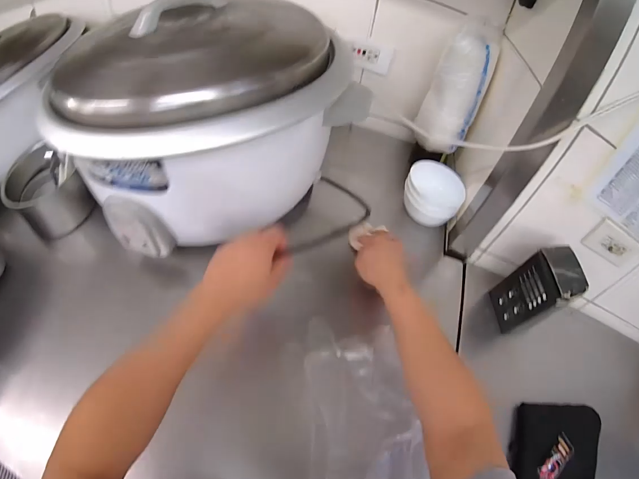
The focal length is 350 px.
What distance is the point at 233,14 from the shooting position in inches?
15.34

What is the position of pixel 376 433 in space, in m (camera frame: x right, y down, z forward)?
(0.083, 0.252, 0.406)

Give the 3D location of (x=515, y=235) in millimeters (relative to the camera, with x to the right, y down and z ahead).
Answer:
(337, -17, 528)

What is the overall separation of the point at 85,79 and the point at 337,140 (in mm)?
583

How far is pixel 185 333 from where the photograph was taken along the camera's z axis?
28.3cm

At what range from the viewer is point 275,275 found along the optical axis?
368 millimetres

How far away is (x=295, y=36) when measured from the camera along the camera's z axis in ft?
1.261

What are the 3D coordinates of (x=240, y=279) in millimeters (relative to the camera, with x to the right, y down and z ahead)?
(-76, 38, 328)

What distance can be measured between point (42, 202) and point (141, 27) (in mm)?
343

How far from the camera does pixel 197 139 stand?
314 millimetres

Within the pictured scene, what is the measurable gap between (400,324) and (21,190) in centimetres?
70.0

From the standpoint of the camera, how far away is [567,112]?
0.328m

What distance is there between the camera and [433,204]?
0.586m

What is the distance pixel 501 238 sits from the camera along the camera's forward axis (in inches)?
21.53

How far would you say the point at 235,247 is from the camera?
0.358m
